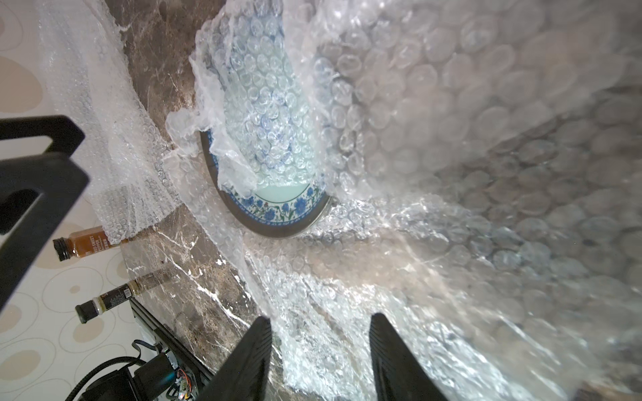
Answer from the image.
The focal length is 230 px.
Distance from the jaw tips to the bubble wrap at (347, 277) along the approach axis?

6.0 centimeters

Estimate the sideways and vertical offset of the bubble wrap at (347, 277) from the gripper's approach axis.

1.9 centimeters right, 3.3 centimeters down

